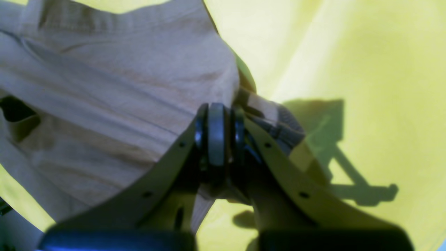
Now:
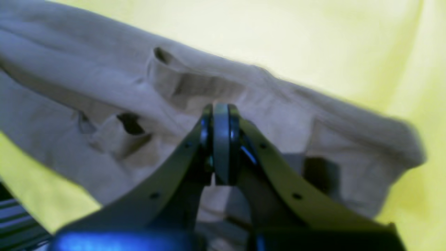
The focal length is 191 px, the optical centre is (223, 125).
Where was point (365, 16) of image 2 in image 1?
out of view
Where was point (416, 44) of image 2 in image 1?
[308, 16]
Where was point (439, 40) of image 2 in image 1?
[335, 10]
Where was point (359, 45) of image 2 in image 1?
[244, 21]
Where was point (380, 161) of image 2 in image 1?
hidden
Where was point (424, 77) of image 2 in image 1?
[312, 57]
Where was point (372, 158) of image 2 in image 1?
hidden
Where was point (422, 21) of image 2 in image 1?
out of view
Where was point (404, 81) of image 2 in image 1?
[291, 62]
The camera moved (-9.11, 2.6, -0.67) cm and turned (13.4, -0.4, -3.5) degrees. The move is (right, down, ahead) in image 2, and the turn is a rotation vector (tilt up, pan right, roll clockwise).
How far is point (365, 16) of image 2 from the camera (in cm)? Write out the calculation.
In image 1: out of view, so can't triangulate
Estimated depth: about 15.5 cm
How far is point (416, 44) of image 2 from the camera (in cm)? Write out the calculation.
In image 1: (308, 16)
Lens distortion: small
With the camera's turn undone = (308, 16) rotated by (-13.4, 0.4, 3.5) degrees = (306, 74)
Shift in x = 306 - 416 = -110 px
Pixels from centre = 306 - 223 = 83 px
Depth = (focal length * move right - pixels from centre * move ahead) / shift = (191 * (-9.11) - 83 * (-0.67)) / (-110) = (-1740.01 - (-55.61)) / (-110) = -1684.4 / (-110) = 15.3 cm
